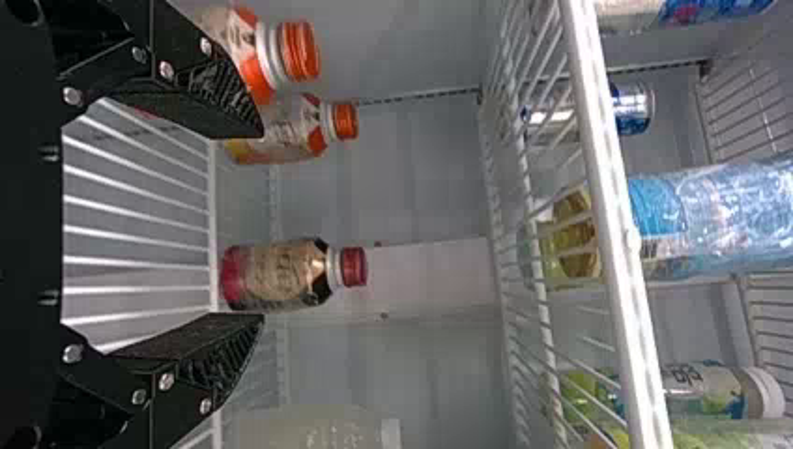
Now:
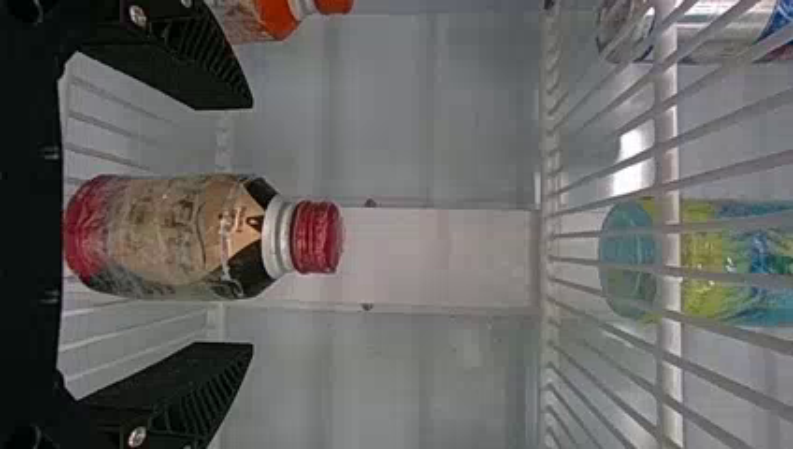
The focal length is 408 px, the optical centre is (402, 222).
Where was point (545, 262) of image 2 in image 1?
[499, 270]
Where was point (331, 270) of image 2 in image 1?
[364, 283]
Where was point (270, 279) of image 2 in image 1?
[331, 292]
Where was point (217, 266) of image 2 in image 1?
[305, 287]
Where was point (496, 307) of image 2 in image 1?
[472, 304]
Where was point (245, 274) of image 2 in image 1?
[320, 289]
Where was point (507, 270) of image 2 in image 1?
[476, 278]
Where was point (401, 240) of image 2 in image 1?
[402, 266]
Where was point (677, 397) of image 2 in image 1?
[546, 321]
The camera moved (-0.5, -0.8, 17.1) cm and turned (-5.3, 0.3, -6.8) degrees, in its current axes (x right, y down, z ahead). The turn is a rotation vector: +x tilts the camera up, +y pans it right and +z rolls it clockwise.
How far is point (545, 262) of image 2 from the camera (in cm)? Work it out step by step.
Match in image 1: (499, 270)
Lens distortion: small
With the camera's turn undone = (499, 270) rotated by (5.3, -0.3, 6.8) degrees = (492, 243)
Parallax in x = 492 − 545 = -53 px
Pixels from centre = 492 − 402 = 90 px
Depth = (focal length × move right − pixels from centre × move ahead) / parallax = (408 × (-0.5) − 90 × 17.1) / (-53) = (-204 − 1539) / (-53) = -1743 / (-53) = 32.9 cm
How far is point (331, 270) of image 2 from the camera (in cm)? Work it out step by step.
Match in image 1: (364, 283)
Lens distortion: small
With the camera's turn undone = (364, 283) rotated by (5.3, -0.3, 6.8) degrees = (358, 240)
Parallax in y = 240 − 270 = -30 px
Pixels from centre = 240 − 222 = 18 px
Depth = (focal length × move down − pixels from centre × move ahead) / parallax = (408 × (-0.8) − 18 × 17.1) / (-30) = (-326.4 − 307.8) / (-30) = -634.2 / (-30) = 21.1 cm
